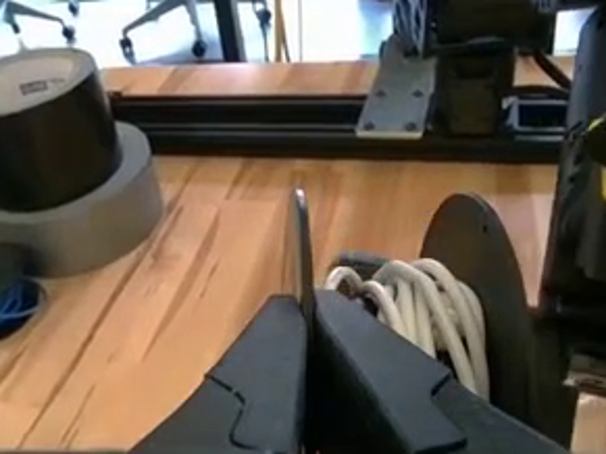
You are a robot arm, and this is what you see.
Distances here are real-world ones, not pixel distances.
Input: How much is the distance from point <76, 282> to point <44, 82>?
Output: Around 13.8 centimetres, point to point.
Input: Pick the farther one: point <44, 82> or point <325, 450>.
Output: Point <44, 82>, by depth.
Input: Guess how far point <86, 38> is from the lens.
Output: The depth is 319.0 centimetres.
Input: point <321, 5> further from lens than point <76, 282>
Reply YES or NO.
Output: YES
